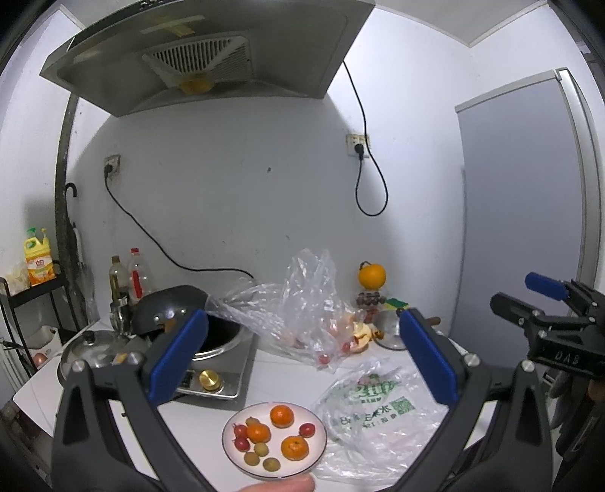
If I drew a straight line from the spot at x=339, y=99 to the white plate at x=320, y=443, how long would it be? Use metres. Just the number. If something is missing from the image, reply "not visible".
1.035
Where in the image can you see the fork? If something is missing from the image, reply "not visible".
not visible
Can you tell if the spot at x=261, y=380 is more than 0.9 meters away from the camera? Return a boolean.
False
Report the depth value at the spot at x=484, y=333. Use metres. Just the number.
0.570
